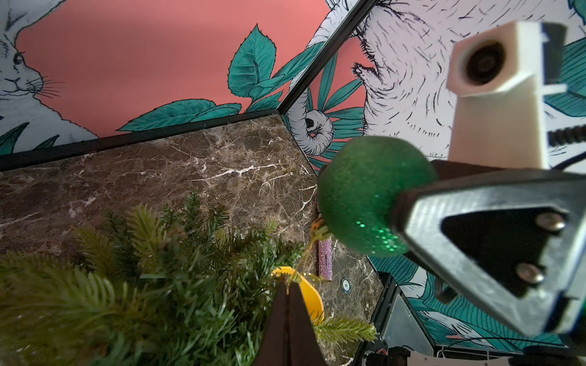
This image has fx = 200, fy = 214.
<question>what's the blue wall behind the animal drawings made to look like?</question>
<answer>the wall behind the animal drawings is actually coral pink, not blue, and it has teal leaves painted on it.</answer>
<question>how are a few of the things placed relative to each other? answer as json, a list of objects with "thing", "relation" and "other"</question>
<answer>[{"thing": "green ball", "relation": "next to", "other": "metal gripper"}, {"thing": "yellow ornament", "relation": "next to", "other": "evergreen branches"}, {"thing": "rabbit drawing", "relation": "on", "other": "wall"}]</answer>
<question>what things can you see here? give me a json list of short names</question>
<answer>["green glittery ball", "metal gripper", "artificial evergreen branches", "yellow ornament", "pink glittery object", "brown marbled surface", "mural with animals and leaves", "white camera-like device"]</answer>
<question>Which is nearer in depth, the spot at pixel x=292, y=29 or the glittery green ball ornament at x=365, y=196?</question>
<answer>The glittery green ball ornament at x=365, y=196</answer>
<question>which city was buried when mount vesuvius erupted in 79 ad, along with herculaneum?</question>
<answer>pompeii was buried in that eruption.</answer>
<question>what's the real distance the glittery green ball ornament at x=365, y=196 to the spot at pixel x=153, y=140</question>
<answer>Roughly 53.2 cm</answer>
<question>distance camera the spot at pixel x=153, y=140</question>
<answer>Roughly 47.8 cm</answer>
